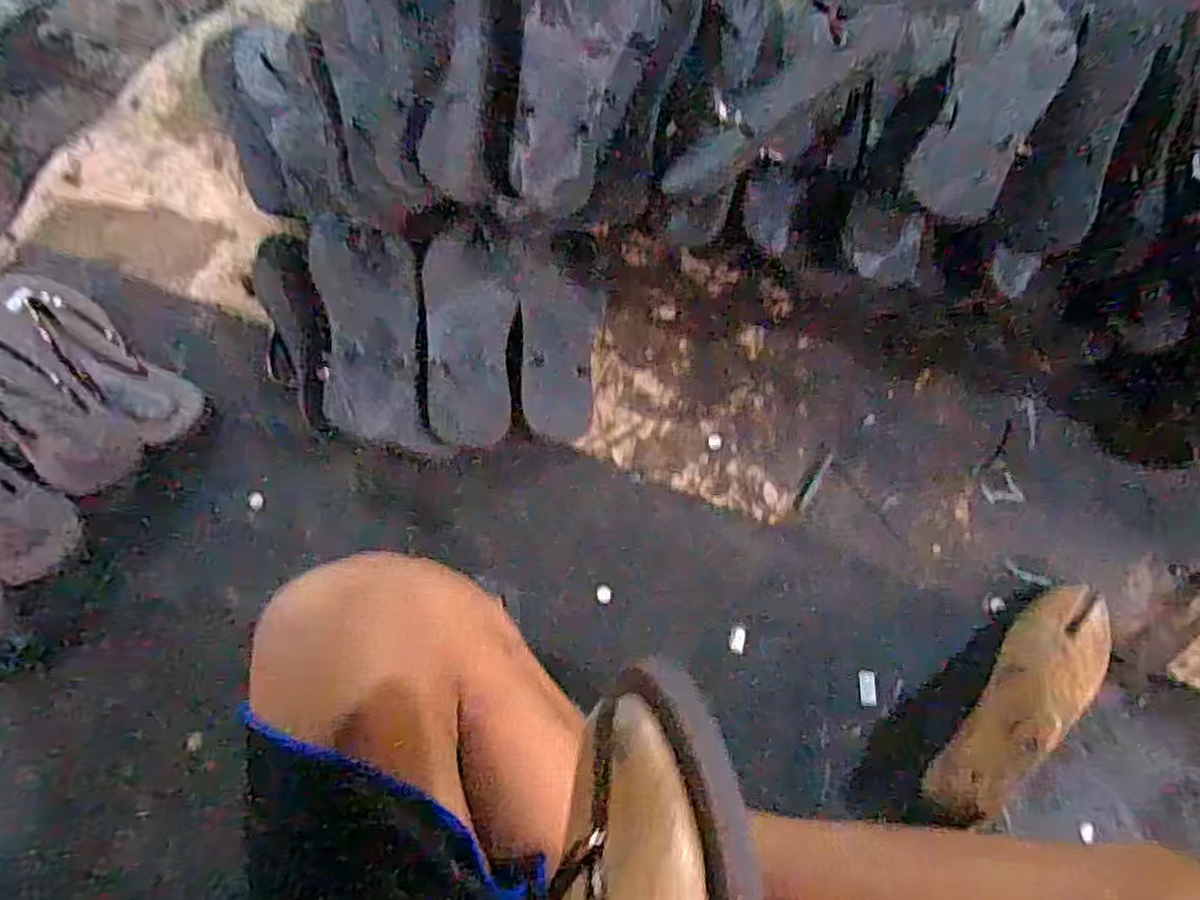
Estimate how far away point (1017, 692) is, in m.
0.53
